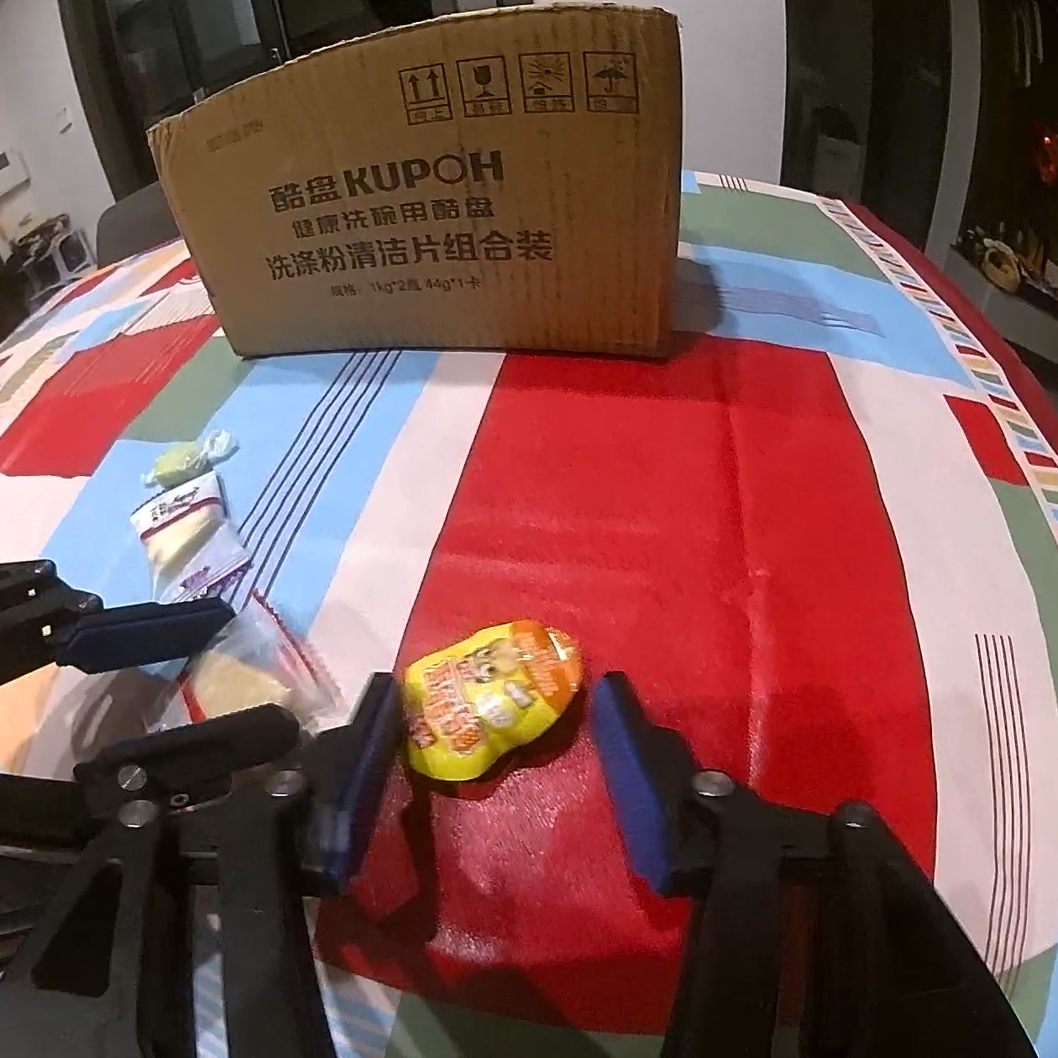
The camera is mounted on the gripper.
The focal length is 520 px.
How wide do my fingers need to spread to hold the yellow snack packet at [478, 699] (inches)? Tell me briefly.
Width-wise, the yellow snack packet at [478, 699] comes in at 1.1in.
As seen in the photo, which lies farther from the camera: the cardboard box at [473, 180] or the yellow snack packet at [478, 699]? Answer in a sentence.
Between the cardboard box at [473, 180] and the yellow snack packet at [478, 699], the more distant from the lens is the cardboard box.
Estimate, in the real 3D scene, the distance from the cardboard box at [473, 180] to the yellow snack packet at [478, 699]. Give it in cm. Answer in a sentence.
The Euclidean distance from the cardboard box at [473, 180] to the yellow snack packet at [478, 699] measures 17.5cm.
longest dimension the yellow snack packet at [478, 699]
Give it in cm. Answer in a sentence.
The true length of the yellow snack packet at [478, 699], not its pixel size, is 4.4cm.
